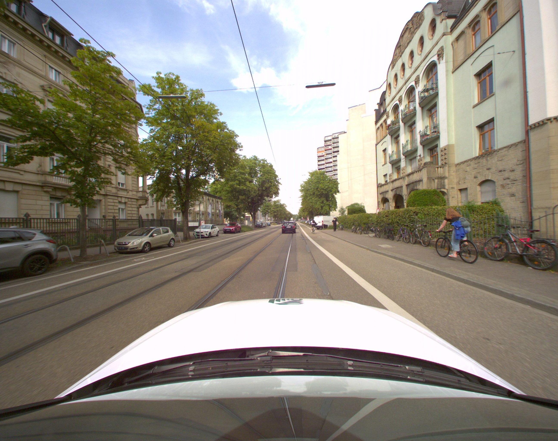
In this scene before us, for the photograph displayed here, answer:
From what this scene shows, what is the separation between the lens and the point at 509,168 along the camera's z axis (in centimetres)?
1190

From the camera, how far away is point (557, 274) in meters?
4.77

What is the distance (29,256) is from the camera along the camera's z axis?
6753 millimetres

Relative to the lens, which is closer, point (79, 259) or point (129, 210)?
point (79, 259)

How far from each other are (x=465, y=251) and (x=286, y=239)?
11.9 metres

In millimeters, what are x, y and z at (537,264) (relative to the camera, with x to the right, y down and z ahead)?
(6516, 1139, 5340)

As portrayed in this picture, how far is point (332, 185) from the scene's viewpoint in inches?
1707

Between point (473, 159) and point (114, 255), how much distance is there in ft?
74.8

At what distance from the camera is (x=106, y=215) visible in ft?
71.4

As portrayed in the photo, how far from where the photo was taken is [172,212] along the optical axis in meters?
36.5

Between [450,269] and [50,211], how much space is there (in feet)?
85.1

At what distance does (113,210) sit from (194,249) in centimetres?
1633

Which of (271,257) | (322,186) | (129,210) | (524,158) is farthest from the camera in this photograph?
(322,186)

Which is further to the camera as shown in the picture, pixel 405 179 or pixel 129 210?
pixel 129 210

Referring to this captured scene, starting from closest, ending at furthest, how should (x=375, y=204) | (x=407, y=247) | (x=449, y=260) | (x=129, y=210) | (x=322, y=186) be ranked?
1. (x=449, y=260)
2. (x=407, y=247)
3. (x=129, y=210)
4. (x=375, y=204)
5. (x=322, y=186)

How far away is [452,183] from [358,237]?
311 inches

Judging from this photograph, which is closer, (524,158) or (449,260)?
(449,260)

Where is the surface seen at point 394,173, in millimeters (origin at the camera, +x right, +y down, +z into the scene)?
(13286, -5346, 24966)

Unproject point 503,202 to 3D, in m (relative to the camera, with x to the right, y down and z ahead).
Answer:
(12.96, -0.96, 12.28)

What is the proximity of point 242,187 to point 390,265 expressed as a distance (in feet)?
96.7

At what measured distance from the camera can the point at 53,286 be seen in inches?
225

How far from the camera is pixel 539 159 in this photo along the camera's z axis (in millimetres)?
10247

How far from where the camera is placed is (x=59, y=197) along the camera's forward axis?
17796 mm
